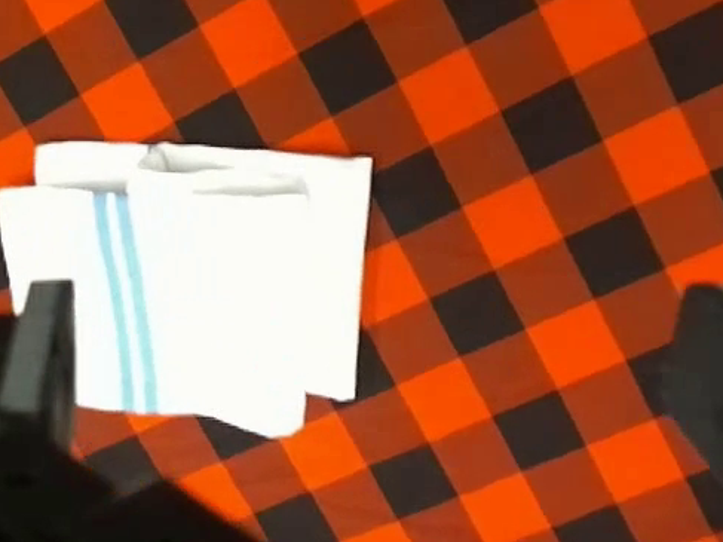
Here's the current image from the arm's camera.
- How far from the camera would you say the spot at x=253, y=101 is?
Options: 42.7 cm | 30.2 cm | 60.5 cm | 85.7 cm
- 60.5 cm
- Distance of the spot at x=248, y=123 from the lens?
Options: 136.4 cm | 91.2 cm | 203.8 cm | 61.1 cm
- 61.1 cm
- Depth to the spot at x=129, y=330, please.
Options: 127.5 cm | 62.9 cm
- 62.9 cm
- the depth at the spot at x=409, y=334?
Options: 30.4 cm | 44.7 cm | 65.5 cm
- 65.5 cm
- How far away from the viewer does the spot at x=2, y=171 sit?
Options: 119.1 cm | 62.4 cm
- 62.4 cm
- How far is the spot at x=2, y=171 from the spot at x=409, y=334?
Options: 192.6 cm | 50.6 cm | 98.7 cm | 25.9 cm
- 25.9 cm
